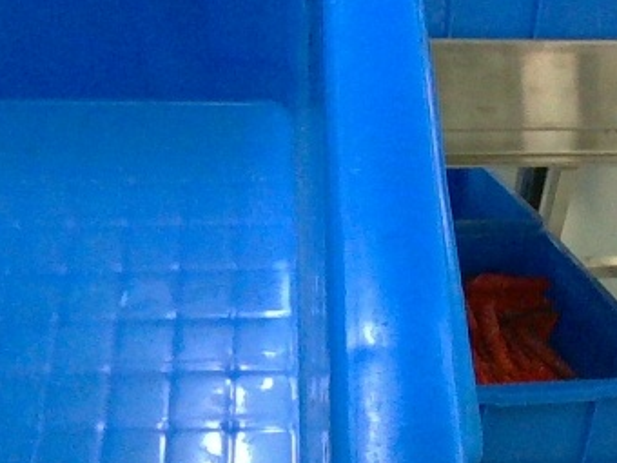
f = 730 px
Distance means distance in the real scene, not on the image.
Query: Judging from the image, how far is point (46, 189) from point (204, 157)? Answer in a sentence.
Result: Measured point to point, point (46, 189) and point (204, 157) are 0.063m apart.
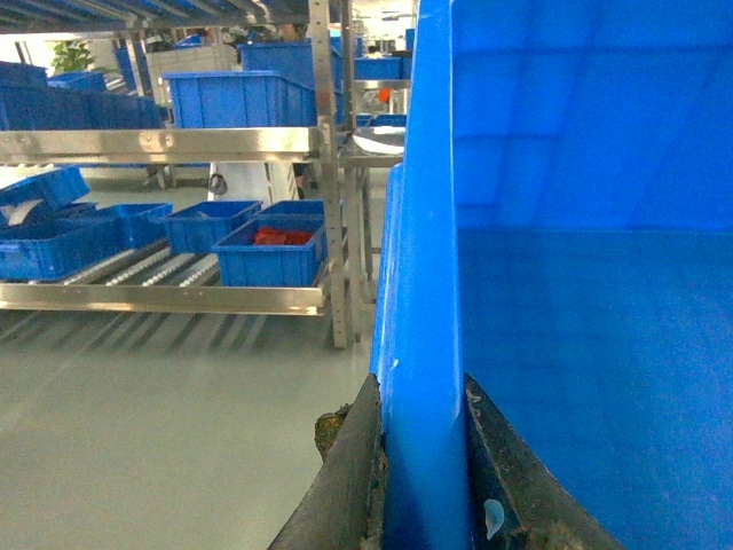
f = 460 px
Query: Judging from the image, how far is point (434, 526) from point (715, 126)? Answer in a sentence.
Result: Measured point to point, point (434, 526) and point (715, 126) are 0.273m apart.
